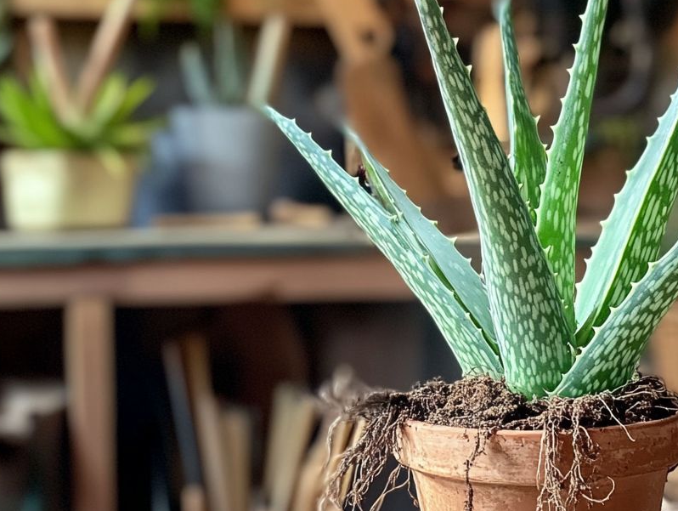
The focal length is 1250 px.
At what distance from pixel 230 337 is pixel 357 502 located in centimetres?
191

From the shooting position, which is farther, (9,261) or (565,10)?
(565,10)

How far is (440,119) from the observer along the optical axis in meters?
2.81

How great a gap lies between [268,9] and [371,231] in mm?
2103

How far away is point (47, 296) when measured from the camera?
2.00m

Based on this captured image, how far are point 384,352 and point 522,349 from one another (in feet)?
6.03

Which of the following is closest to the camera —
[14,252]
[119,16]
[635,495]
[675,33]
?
[635,495]

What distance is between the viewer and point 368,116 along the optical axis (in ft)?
7.12

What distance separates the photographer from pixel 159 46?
2770 mm

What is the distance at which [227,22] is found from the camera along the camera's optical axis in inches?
107

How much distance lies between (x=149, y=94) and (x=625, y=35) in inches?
42.7

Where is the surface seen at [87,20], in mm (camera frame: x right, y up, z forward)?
(-549, 513, 2724)

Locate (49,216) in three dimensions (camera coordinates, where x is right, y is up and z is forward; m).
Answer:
(-0.51, 0.07, 2.21)

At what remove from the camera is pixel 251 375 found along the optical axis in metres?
2.58

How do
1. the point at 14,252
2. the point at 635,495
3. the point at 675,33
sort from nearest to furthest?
1. the point at 635,495
2. the point at 14,252
3. the point at 675,33

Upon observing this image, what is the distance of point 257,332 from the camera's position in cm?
258

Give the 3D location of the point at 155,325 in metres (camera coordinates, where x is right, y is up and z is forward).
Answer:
(-0.39, -0.15, 2.67)

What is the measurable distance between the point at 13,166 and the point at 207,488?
2.24 feet

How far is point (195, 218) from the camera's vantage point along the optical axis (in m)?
2.33

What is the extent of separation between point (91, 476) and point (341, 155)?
116 cm

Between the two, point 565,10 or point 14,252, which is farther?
point 565,10

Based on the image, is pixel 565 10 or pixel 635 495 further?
pixel 565 10

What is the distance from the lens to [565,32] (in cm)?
262
